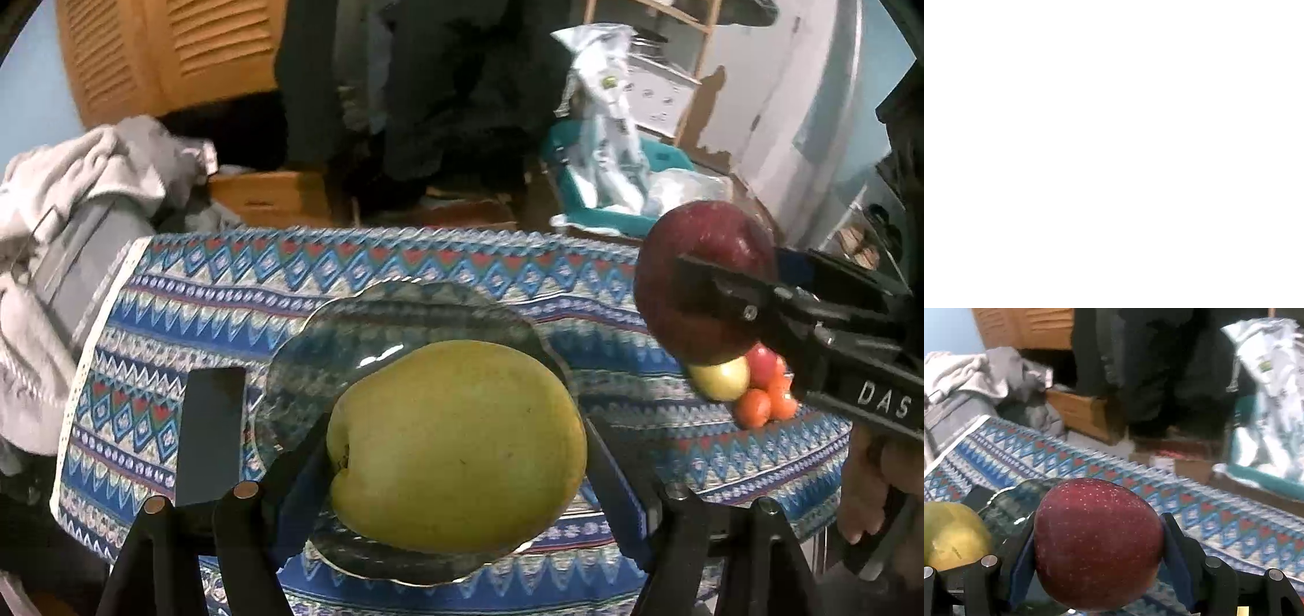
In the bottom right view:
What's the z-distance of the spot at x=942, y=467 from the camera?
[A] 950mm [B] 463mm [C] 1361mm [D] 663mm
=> [B] 463mm
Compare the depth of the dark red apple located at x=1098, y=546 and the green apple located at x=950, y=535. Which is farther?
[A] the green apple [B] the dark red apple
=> [A] the green apple
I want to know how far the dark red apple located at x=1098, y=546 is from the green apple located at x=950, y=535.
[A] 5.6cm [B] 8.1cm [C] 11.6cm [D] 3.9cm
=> [C] 11.6cm
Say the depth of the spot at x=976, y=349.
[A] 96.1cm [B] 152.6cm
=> [A] 96.1cm
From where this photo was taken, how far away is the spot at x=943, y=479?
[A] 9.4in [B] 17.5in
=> [B] 17.5in
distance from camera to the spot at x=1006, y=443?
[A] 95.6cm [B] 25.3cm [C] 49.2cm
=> [C] 49.2cm
